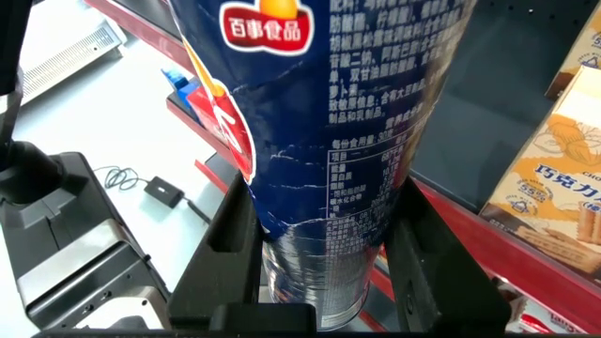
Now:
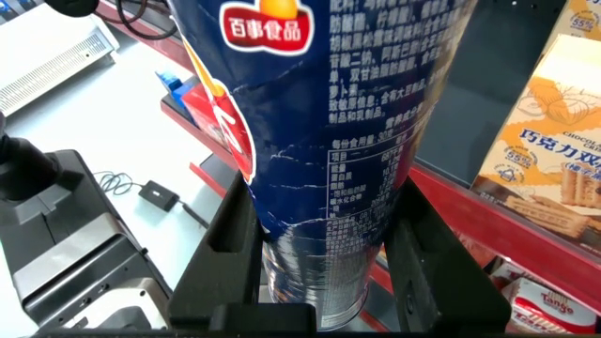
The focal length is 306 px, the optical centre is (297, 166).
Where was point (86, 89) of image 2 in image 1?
[94, 83]
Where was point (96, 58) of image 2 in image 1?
[104, 52]
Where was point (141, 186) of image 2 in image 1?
[146, 182]
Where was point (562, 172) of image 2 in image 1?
[580, 210]
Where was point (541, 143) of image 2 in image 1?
[558, 180]
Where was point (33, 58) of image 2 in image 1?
[42, 51]
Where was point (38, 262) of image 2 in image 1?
[41, 268]
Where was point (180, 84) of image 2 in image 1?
[186, 83]
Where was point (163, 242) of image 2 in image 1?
[167, 240]
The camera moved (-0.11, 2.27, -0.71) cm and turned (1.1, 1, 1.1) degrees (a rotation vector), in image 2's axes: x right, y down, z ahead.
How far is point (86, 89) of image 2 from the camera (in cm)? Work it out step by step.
Same point in image 1: (94, 83)
Lens distortion: small
Without the rotation = (94, 83) rotated by (-1.1, -1, -1.1) degrees = (86, 92)
Parallax in y = 92 - 89 = 3 px, too small to triangulate
Estimated depth ≈ 199.1 cm
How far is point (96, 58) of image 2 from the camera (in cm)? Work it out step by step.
Same point in image 1: (104, 52)
Lens distortion: small
Without the rotation = (104, 52) rotated by (-1.1, -1, -1.1) degrees = (96, 61)
Parallax in y = 61 - 58 = 3 px, too small to triangulate
Estimated depth ≈ 200.7 cm
